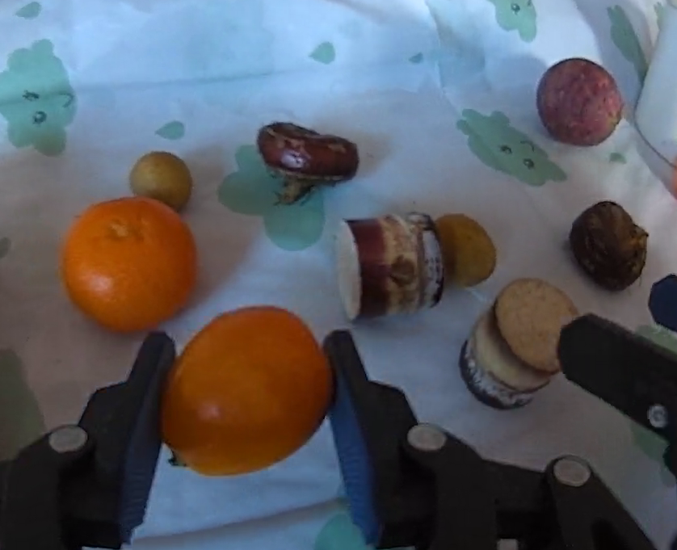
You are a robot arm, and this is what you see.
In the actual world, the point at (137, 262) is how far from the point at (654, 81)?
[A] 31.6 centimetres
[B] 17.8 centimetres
A
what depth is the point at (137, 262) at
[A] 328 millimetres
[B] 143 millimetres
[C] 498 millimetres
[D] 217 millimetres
B
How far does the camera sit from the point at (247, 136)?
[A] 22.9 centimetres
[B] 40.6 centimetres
A
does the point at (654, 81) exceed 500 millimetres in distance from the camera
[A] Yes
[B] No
B
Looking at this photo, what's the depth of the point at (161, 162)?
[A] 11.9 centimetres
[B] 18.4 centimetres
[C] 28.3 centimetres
B
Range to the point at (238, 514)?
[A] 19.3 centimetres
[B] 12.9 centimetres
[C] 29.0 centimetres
B
